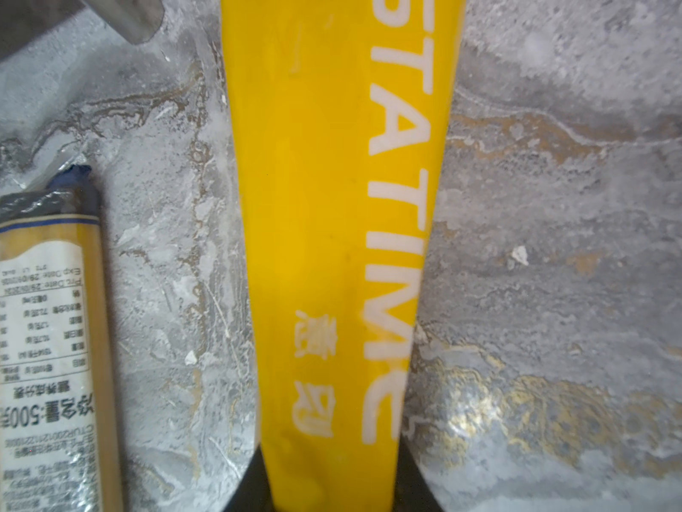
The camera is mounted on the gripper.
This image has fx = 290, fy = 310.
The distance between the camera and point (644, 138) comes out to 10.5 cm.
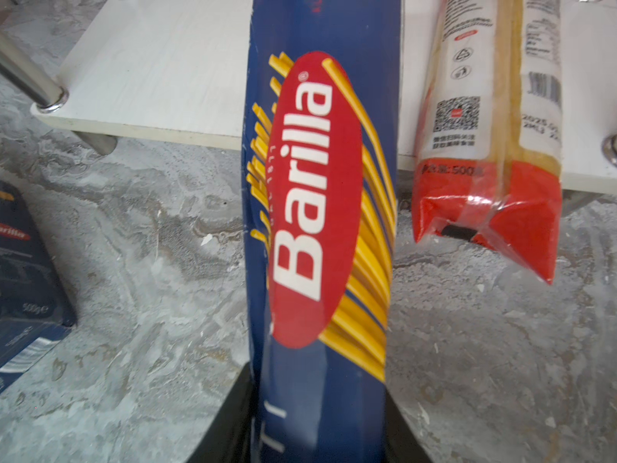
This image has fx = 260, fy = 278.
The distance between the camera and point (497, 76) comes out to 15.7 cm.
